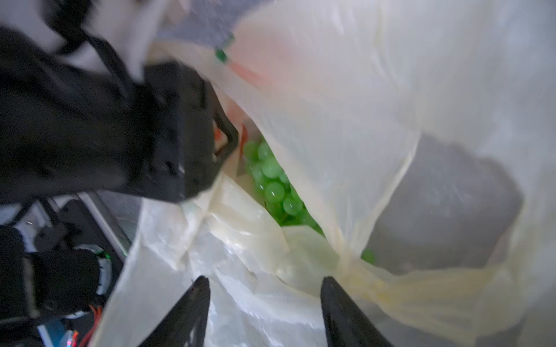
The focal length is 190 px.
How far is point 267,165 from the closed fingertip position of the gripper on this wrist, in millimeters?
106

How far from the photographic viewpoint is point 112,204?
25.9cm

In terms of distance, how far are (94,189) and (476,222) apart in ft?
0.982

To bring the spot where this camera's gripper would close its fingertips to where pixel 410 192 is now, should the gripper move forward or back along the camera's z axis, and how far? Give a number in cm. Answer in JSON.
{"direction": "forward", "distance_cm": 10.7}

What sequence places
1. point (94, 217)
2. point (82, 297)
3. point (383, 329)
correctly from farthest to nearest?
point (94, 217)
point (82, 297)
point (383, 329)

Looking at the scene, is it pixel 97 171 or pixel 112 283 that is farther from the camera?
pixel 112 283

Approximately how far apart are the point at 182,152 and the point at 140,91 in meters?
0.035

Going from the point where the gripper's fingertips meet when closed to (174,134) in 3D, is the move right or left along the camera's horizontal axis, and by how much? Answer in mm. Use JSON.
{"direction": "left", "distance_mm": 47}

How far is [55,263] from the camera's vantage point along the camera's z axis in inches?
7.17

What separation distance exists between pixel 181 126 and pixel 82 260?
212 millimetres

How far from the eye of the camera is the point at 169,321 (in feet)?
0.213

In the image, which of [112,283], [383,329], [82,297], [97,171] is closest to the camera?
[97,171]

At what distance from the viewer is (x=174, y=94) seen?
9.8cm

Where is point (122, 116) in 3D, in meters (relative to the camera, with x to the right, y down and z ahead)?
(-0.067, -0.025, 0.091)

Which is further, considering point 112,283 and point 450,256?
point 112,283

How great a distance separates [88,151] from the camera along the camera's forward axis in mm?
80

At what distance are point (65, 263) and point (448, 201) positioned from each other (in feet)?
1.253

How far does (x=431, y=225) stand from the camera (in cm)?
19.1

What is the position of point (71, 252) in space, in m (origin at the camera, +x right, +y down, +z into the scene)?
(-0.201, 0.077, 0.201)

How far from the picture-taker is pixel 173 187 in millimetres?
106

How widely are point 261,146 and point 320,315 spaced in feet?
0.501

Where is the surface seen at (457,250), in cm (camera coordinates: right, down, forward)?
(18.0, 6.8, 18.2)

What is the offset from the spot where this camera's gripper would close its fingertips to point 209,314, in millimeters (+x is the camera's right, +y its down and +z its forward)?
(-55, 80, 98)

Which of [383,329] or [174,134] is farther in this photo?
[383,329]

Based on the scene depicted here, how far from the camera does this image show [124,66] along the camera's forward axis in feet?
0.290

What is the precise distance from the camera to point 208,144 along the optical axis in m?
0.120

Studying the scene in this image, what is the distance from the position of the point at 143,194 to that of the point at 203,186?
3.3cm
